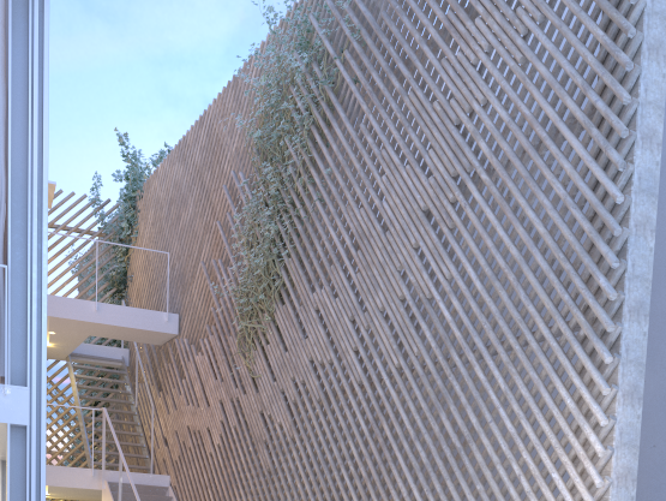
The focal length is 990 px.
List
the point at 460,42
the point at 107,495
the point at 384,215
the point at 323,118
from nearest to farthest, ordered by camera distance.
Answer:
the point at 460,42 → the point at 384,215 → the point at 323,118 → the point at 107,495

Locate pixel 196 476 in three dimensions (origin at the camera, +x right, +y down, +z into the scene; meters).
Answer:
(-1.11, 1.66, 7.92)

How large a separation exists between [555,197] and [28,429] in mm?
2452

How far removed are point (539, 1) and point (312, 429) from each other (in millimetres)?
2557

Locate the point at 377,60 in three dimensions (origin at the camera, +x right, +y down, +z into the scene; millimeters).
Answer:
(250, -912, 6118)

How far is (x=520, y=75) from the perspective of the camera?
466 centimetres

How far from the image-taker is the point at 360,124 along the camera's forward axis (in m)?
6.05

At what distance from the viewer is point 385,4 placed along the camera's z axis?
6153 millimetres

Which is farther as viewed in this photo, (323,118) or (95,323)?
(95,323)

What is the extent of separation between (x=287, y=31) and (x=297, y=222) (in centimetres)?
129

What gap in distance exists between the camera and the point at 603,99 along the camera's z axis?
421 cm

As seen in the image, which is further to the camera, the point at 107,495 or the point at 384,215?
the point at 107,495

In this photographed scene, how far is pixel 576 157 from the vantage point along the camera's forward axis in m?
4.29

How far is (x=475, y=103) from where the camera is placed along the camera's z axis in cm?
496

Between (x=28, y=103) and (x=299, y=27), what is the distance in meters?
2.40

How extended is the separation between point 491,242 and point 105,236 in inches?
273

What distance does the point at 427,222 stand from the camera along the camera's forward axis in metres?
5.17

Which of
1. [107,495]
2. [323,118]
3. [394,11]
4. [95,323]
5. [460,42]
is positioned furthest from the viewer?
[95,323]

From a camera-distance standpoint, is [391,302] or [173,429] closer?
[391,302]

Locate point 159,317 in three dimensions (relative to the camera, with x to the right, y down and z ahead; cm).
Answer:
(-145, 55, 888)

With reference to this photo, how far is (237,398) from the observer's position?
7286mm

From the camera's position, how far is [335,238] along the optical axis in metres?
6.12

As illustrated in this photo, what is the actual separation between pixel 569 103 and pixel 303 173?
2606mm
